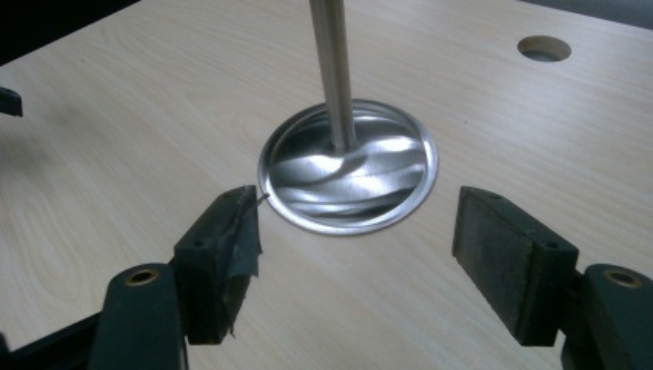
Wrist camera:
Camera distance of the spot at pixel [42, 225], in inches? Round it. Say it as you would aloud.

eleven inches

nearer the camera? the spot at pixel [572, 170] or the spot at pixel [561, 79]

the spot at pixel [572, 170]

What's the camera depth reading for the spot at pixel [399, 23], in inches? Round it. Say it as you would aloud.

sixteen inches

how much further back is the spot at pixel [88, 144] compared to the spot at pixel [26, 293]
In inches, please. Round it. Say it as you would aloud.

four inches

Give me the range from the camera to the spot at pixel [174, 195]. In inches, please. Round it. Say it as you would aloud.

eleven inches

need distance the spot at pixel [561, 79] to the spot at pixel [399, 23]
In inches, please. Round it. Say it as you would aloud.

seven inches

